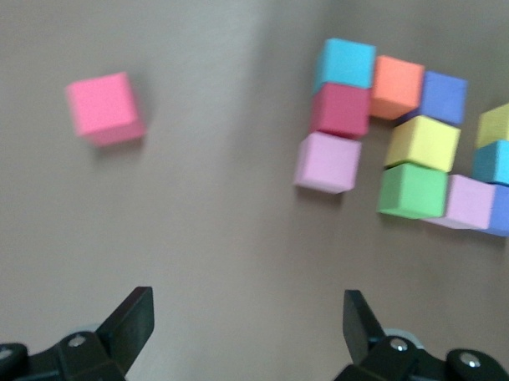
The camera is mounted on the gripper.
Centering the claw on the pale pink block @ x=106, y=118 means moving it 0.177 m left and 0.119 m up.
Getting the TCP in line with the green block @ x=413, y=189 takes 0.193 m right and 0.034 m up.
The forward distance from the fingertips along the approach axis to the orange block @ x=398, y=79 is 0.277 m.
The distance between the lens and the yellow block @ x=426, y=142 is 0.418 m.
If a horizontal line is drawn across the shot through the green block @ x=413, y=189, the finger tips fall below it.
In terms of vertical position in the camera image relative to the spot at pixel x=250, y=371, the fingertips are further up.
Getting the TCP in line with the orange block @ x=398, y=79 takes 0.179 m right and 0.176 m up.
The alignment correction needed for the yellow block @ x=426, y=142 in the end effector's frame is 0.213 m right and 0.093 m up.
